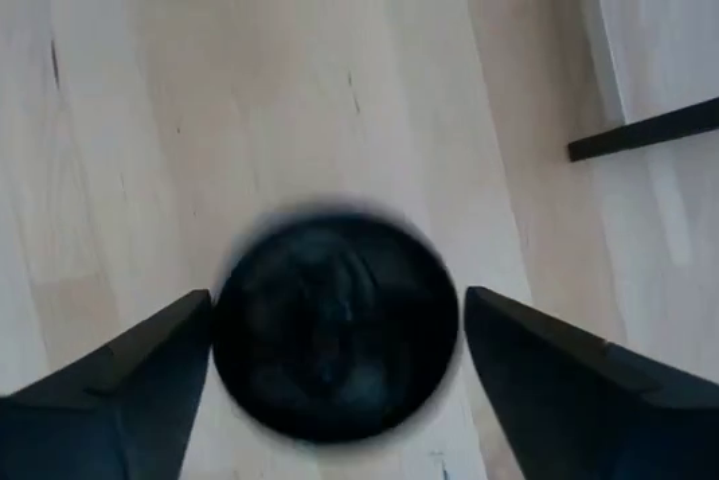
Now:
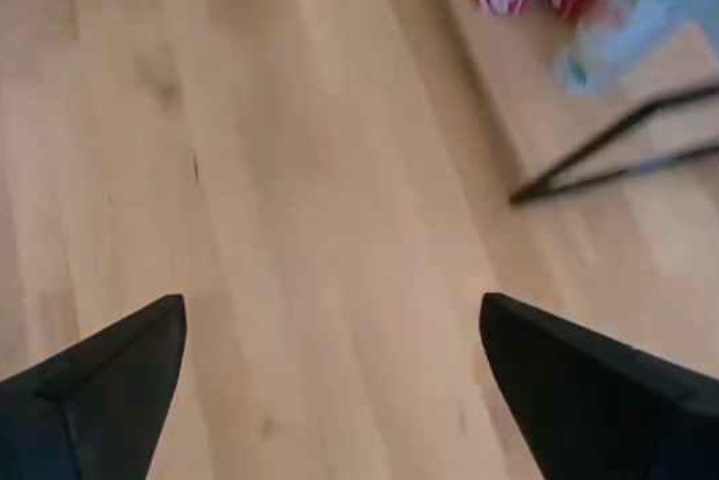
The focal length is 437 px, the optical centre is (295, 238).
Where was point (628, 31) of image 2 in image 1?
out of view
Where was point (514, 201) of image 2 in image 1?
[574, 154]
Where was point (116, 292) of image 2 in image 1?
out of view
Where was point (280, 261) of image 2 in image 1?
[190, 227]
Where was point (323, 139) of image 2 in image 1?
[271, 19]
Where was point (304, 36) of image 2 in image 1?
out of view
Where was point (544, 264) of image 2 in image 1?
[605, 254]
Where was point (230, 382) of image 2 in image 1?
hidden
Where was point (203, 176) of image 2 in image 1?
[68, 76]
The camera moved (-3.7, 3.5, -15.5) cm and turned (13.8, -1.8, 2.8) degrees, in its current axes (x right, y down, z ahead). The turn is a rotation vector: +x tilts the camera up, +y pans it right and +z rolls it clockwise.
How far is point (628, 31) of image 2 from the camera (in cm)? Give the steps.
Match in image 1: out of view, so can't triangulate
Depth ~ 31.4 cm
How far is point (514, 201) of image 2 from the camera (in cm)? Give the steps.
Match in image 1: (574, 154)
Lens distortion: small
With the camera's turn undone = (574, 154) rotated by (-13.8, 1.8, -2.8) degrees = (586, 246)
Disparity in x = 586 - 514 = 72 px
Pixels from centre = 586 - 295 = 291 px
Depth = (focal length * move right - pixels from centre * move ahead) / disparity = (437 * (-3.7) - 291 * (-15.5)) / 72 = (-1616.9 - (-4510.5)) / 72 = 2893.6 / 72 = 40.2 cm
